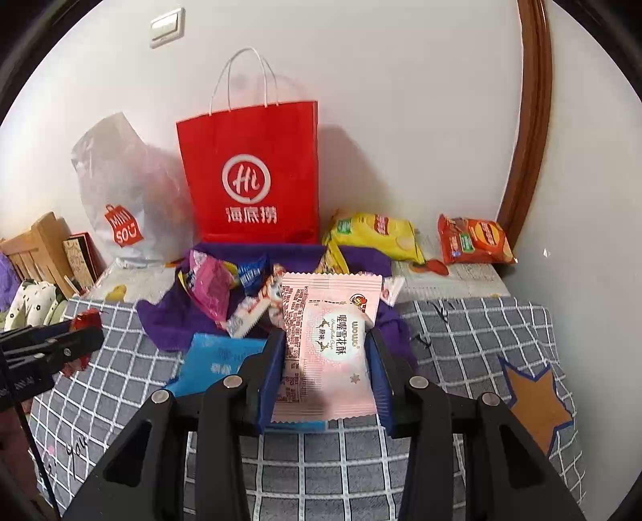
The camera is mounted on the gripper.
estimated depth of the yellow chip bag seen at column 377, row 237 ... 44 cm
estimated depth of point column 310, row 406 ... 9 cm
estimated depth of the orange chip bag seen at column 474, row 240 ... 45 cm
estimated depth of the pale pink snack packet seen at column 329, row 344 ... 10 cm
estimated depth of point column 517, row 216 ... 46 cm
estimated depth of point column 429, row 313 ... 34 cm
